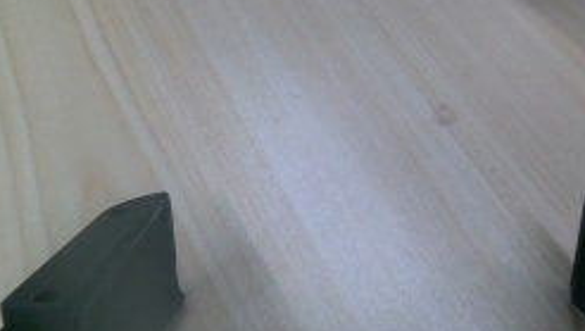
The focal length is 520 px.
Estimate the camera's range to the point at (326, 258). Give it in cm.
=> approx. 10.5 cm
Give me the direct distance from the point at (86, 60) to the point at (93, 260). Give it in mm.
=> approx. 85 mm
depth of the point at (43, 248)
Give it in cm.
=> approx. 11.3 cm
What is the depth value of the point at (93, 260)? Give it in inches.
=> approx. 2.8 in
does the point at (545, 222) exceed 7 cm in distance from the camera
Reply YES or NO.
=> YES
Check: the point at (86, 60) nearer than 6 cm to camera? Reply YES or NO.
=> NO
